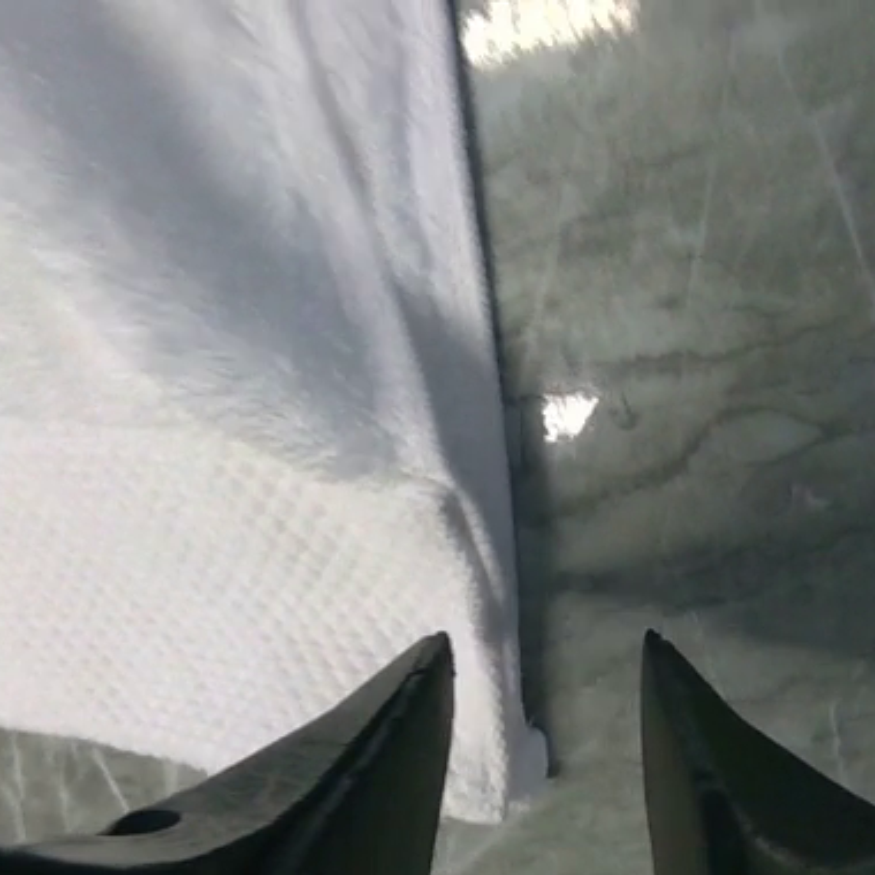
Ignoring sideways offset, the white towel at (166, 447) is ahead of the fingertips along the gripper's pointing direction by 4.1 cm.
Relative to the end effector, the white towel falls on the left.
